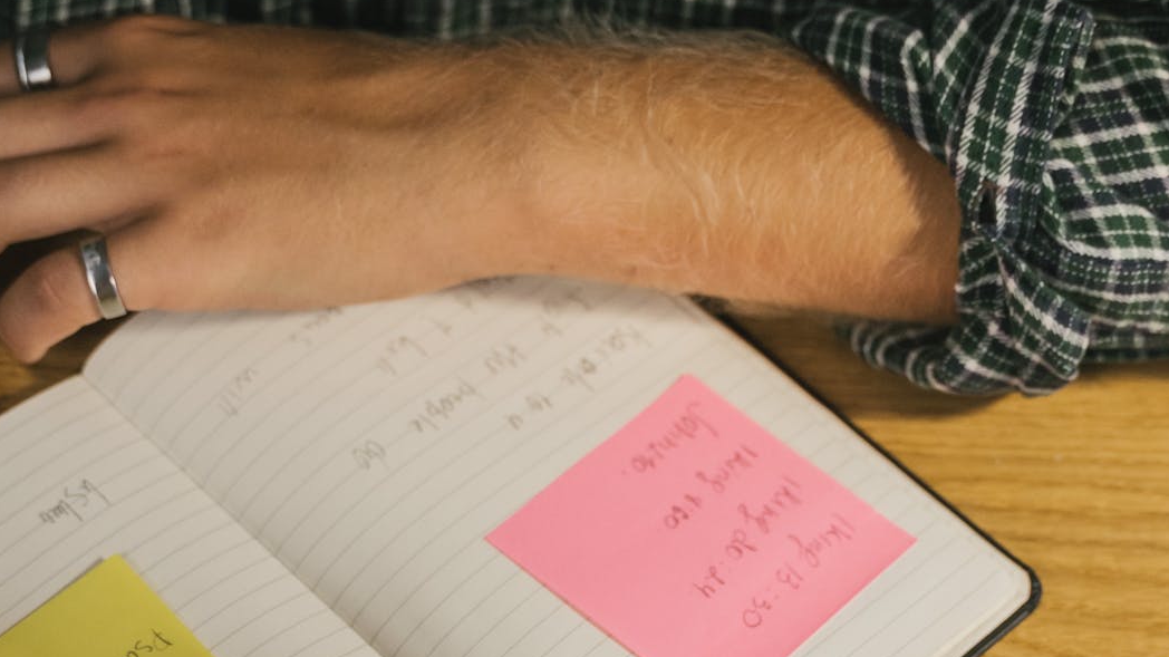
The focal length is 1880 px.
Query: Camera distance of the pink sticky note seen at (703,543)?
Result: approx. 48.2 cm
